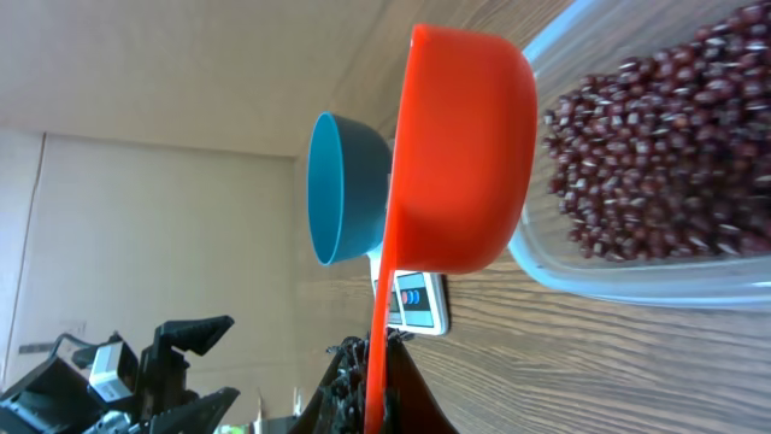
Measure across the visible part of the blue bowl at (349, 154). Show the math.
Actual span ≈ 14.1 cm
Edges: (339, 261), (354, 121)
Span in pixels = √((354 - 339)² + (261 - 121)²) = 141 px
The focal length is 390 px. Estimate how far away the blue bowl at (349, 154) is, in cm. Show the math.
Distance = focal length · actual span / span in pixels = 390 · 14.1 / 141 = 39.0 cm
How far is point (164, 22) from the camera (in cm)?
57.1
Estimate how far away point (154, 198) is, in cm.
104.8
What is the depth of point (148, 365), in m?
0.424
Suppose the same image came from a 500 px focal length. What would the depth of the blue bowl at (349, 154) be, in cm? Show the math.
Distance = focal length · actual span / span in pixels = 500 · 14.1 / 141 = 50.0 cm
